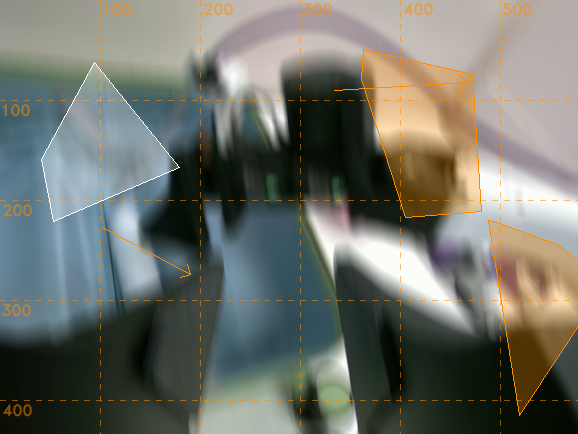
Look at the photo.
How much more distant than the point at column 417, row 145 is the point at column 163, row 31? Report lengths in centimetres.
28.6 cm farther.
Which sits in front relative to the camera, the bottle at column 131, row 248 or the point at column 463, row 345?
It looks like the point at column 463, row 345 is nearer.
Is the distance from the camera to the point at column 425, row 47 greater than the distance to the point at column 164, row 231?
Yep
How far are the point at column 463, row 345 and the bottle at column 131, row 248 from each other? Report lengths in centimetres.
The distance is about 43.4 cm.
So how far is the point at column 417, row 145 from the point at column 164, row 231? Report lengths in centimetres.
~23.5 cm
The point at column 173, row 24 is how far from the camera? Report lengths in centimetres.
57.8 cm, roughly.
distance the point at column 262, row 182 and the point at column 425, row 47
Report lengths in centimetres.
About 69.0 cm.
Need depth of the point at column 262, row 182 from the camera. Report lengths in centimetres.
Depth: 29.7 cm.
